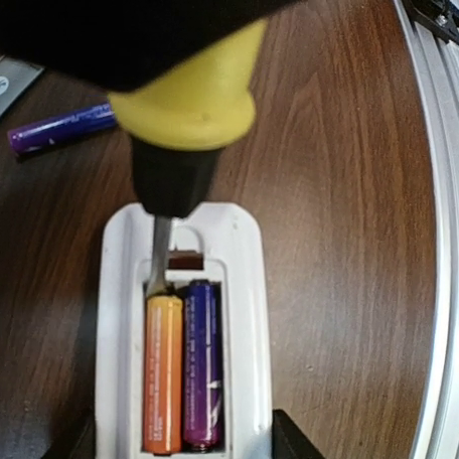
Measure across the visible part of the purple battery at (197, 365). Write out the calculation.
Actual size ≈ 1.0 cm
Edges: (184, 365), (221, 365)
Size in pixels = 221 - 184 = 37 px
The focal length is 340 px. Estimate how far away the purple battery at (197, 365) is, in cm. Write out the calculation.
Depth = focal length * actual size / size in pixels = 340 * 1.0 / 37 = 9.2 cm
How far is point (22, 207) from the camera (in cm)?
11.2
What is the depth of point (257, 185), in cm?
13.0
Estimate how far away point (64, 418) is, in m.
0.099
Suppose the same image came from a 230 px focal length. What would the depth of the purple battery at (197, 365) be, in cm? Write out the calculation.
Depth = focal length * actual size / size in pixels = 230 * 1.0 / 37 = 6.2 cm
